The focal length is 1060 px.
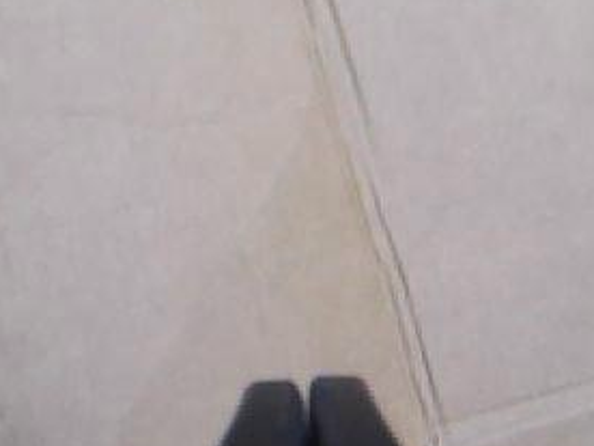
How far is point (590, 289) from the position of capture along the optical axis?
0.260 metres

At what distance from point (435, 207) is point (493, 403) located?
0.048 meters

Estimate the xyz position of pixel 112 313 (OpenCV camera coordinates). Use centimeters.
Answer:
(-4.2, 2.1, 24.3)

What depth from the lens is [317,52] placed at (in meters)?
0.257

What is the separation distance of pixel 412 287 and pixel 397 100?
0.046 meters

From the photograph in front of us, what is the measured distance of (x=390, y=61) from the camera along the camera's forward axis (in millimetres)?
261

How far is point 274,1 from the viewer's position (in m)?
0.257

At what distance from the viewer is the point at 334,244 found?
0.252 m

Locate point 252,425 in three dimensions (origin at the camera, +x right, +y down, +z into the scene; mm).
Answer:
(-4, 20, 104)

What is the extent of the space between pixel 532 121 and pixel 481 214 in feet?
0.090

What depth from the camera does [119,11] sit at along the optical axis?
0.252m

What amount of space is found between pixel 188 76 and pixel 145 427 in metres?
0.082

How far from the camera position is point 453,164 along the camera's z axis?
25.9cm

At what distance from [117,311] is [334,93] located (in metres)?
0.073

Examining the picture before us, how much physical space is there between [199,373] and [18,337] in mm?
41

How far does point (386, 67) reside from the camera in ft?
0.853

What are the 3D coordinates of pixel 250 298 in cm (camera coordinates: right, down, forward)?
(-1.1, 1.7, 24.8)

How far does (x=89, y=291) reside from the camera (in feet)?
0.798
